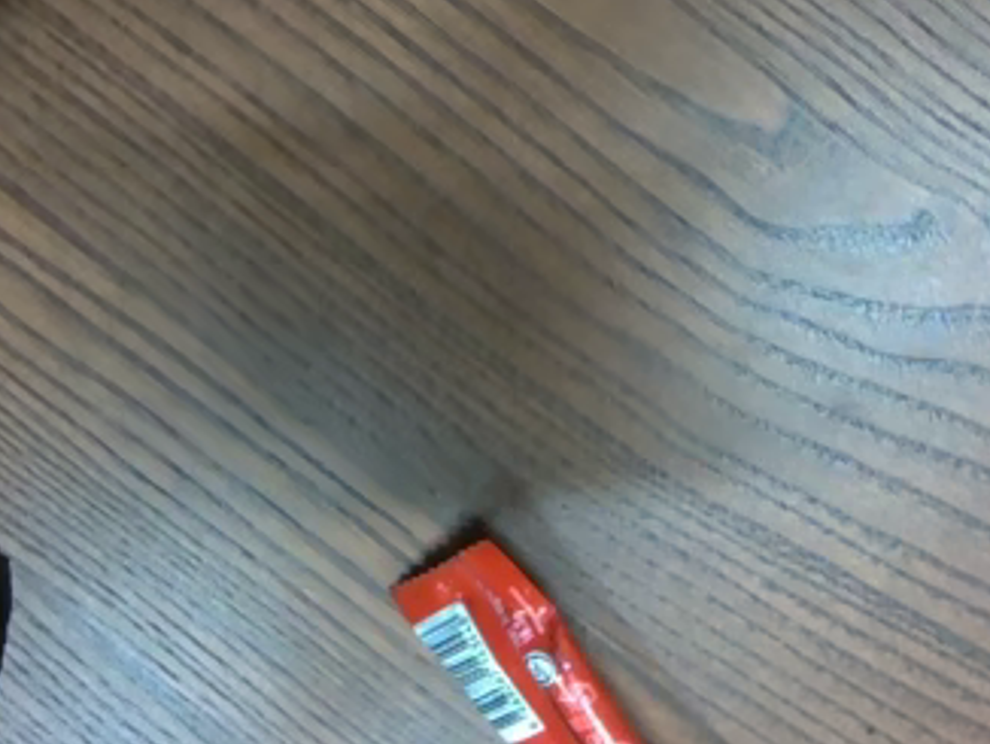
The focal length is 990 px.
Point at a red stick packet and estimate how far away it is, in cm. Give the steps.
Pixel: (484, 617)
Endpoints: (484, 712), (573, 643)
Span in pixels = √((573 - 484)² + (712 - 643)²) = 113 px
Actual span ≈ 2.5 cm
Distance = focal length × actual span / span in pixels = 990 × 2.5 / 113 = 21.9 cm
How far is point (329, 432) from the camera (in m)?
0.23
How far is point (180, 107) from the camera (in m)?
0.22
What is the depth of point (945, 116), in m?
0.22
